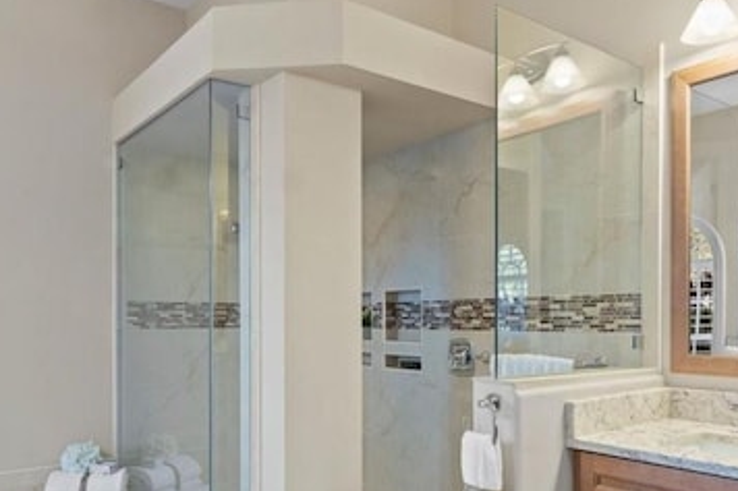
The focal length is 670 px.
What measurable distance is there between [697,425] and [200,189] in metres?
2.09

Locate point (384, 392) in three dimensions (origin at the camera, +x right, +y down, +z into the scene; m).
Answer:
(0.09, 0.79, 3.53)

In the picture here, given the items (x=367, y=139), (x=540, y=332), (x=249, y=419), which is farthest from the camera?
(x=367, y=139)

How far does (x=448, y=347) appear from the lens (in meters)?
3.13

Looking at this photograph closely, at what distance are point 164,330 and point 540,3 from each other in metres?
2.18

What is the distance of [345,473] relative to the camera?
101 inches

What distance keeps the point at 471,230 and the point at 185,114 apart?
1.33m

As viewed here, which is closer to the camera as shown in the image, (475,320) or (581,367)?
(581,367)

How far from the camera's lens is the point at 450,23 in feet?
10.8

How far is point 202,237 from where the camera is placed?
2.83m

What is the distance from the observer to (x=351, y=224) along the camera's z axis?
8.77 feet

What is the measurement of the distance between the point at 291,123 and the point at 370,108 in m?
0.45

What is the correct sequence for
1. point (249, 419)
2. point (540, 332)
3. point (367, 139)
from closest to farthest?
point (540, 332)
point (249, 419)
point (367, 139)

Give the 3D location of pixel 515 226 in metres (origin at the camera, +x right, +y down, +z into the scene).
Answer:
(0.47, -0.06, 2.11)

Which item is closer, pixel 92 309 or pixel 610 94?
pixel 610 94

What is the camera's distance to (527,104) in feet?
7.12

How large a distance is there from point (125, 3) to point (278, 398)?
2.34 m

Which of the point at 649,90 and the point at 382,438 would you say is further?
the point at 382,438

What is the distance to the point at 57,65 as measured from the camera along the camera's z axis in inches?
136

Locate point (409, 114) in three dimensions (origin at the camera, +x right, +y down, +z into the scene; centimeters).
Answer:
(18, -56, 294)

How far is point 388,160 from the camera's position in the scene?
11.7 ft

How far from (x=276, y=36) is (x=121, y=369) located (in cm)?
193

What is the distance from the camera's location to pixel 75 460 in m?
3.15
